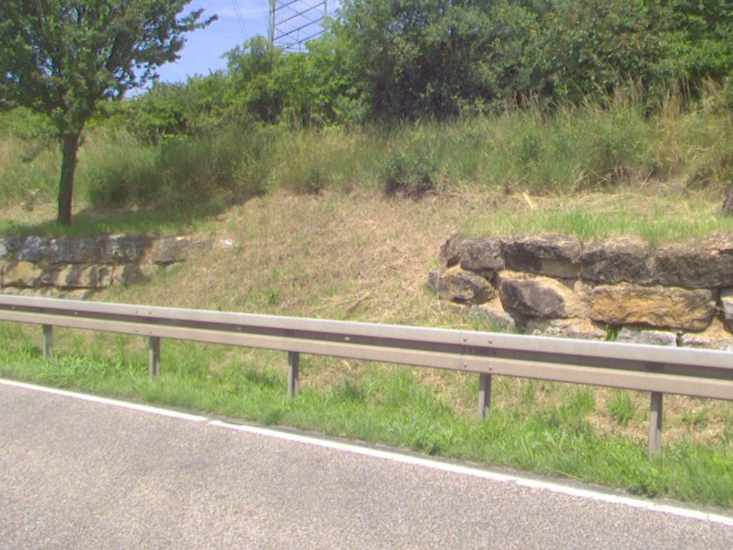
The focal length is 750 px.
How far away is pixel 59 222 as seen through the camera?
1436cm

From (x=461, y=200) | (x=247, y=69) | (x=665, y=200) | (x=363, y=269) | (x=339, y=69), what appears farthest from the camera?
(x=247, y=69)

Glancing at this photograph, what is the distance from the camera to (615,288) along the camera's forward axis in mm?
7100

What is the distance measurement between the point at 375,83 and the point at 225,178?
11.6 feet

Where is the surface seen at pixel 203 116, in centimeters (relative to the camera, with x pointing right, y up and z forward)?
(-383, 361, 1781)

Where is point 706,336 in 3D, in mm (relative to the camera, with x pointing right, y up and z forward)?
(3100, -543, 6615)

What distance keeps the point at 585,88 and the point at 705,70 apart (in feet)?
5.97

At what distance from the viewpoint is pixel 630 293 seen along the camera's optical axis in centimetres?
699

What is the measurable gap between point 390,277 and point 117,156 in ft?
33.4

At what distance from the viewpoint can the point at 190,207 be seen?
1457cm

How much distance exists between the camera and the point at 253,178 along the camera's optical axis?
1425 cm

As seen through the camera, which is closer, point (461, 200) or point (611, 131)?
point (611, 131)

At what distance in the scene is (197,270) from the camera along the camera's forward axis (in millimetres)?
12252

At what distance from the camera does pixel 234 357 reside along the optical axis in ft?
31.1

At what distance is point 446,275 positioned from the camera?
899 cm

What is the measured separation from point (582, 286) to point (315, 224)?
18.5 ft

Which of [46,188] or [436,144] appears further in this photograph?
[46,188]

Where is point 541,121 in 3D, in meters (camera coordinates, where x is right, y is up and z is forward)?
(2.92, 2.45, 12.07)

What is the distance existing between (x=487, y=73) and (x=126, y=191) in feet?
27.9

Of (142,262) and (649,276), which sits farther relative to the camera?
(142,262)

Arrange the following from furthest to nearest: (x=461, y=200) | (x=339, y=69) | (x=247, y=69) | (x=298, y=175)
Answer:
(x=247, y=69), (x=339, y=69), (x=298, y=175), (x=461, y=200)

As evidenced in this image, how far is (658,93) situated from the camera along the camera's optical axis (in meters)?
10.9

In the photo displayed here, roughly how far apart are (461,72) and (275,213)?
454 cm
